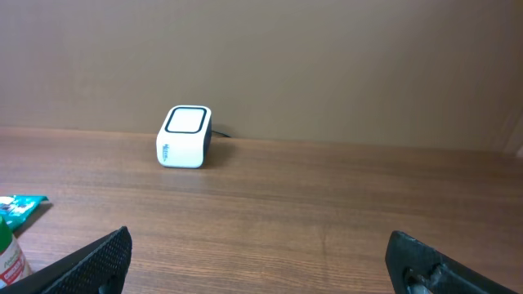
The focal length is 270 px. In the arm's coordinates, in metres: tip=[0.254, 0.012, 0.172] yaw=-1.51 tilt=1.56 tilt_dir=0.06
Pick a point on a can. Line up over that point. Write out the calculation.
Can: at (15, 269)
Spot straight below the gripper: below the image
Gap right in the image: about -0.221 m
Gap up in the image: about 0.099 m
Image right, in the arm's axes = (cos(yaw), sin(yaw)) = (cos(-1.51), sin(-1.51)) = (0.061, -0.998)
Image up, in the arm's axes = (-sin(yaw), cos(yaw)) = (0.998, 0.061)
Move = gap right * image right + gap up * image up = -0.221 * (0.061, -0.998) + 0.099 * (0.998, 0.061) = (0.085, 0.227) m
Target = tip + move = (0.254, 0.012) + (0.085, 0.227) = (0.339, 0.239) m
Distance to move = sqrt(0.085^2 + 0.227^2) = 0.242 m
Lined up to begin with (within 0.02 m)? 0.242 >= 0.02, so no
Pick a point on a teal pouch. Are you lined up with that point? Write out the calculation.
Teal pouch: at (19, 205)
Spot straight below the gripper: below the image
Gap right in the image: about -0.333 m
Gap up in the image: about 0.225 m
Image right, in the arm's axes = (cos(yaw), sin(yaw)) = (cos(-1.51), sin(-1.51)) = (0.061, -0.998)
Image up, in the arm's axes = (-sin(yaw), cos(yaw)) = (0.998, 0.061)
Move = gap right * image right + gap up * image up = -0.333 * (0.061, -0.998) + 0.225 * (0.998, 0.061) = (0.204, 0.346) m
Target = tip + move = (0.254, 0.012) + (0.204, 0.346) = (0.458, 0.358) m
Distance to move = sqrt(0.204^2 + 0.346^2) = 0.402 m
Lined up (within 0.02 m)? 0.402 >= 0.02, so no
